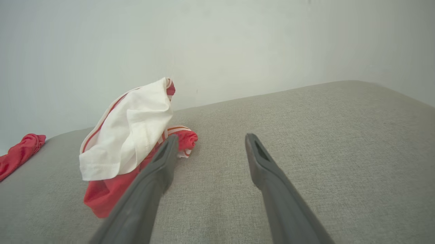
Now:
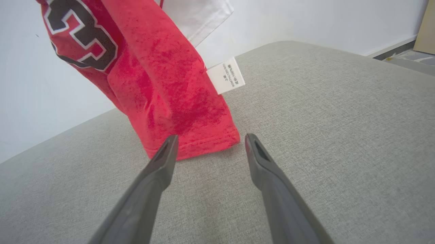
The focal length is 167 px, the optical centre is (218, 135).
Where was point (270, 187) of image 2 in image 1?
on the gripper
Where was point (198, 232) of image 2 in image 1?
out of view
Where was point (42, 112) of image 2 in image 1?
[112, 99]
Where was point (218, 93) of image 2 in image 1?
moved
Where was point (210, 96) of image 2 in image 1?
moved
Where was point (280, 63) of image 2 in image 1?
[369, 110]
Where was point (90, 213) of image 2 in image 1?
[155, 227]
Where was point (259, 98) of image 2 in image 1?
[349, 149]
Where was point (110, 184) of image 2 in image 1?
[177, 201]
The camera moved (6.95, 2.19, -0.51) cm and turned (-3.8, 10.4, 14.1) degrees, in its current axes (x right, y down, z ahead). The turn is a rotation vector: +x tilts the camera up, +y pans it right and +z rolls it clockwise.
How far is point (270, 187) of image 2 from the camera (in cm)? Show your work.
Match in image 1: it moves with the camera, so can't triangulate
Depth ≈ 7.3 cm
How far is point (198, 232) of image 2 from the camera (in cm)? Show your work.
Match in image 1: out of view, so can't triangulate
Depth ≈ 14.9 cm
